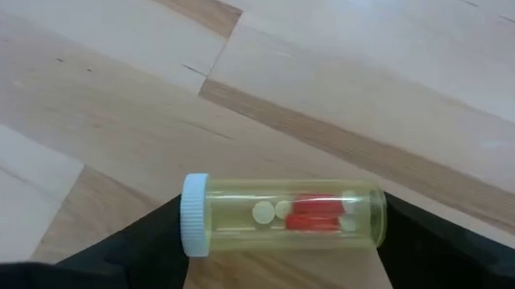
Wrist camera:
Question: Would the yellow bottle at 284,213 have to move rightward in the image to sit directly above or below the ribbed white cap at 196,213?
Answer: no

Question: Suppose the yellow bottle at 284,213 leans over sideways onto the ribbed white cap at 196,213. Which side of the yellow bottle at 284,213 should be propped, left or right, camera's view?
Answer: left

